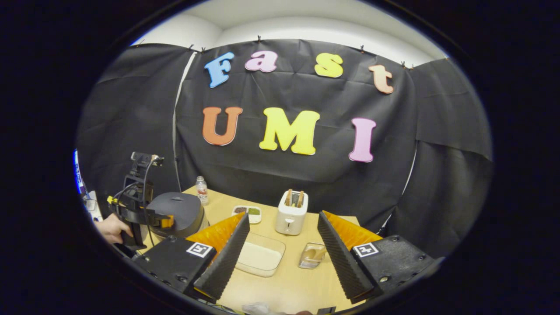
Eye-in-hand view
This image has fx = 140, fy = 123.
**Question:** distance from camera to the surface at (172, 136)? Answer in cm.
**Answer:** 84.5 centimeters

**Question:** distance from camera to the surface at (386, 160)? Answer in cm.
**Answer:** 74.8 centimeters

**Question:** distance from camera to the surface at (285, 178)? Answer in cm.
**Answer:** 89.0 centimeters

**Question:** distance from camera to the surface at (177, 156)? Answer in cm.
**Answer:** 90.3 centimeters

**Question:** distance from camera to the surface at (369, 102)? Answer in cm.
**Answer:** 72.4 centimeters

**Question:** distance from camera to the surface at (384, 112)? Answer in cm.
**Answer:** 69.5 centimeters

